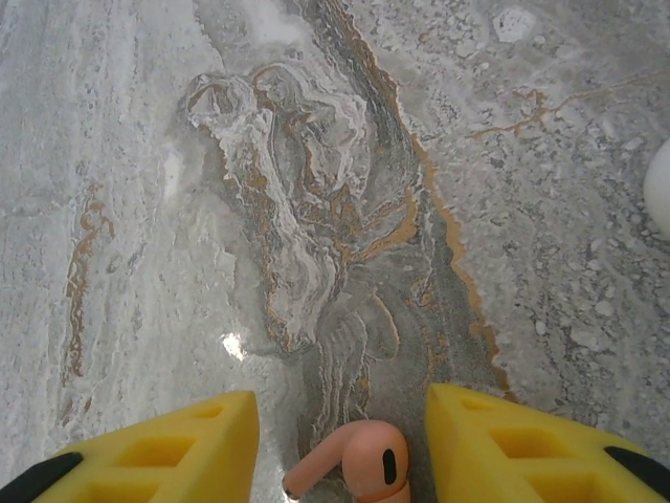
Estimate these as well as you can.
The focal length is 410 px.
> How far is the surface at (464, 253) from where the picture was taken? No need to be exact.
0.10 m.
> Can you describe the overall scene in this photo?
Two yellow gripper fingers reach in from the bottom of the view, with a pinkish-orange earbud between them. Beneath is a glossy grey marble-patterned surface with white swirls and brown veins. Part of a smooth white object shows at the right edge.
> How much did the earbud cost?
The photo doesn't show what it cost, so I can't tell.
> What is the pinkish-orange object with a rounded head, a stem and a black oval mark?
A wireless earbud
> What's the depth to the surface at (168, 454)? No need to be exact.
0.07 m.
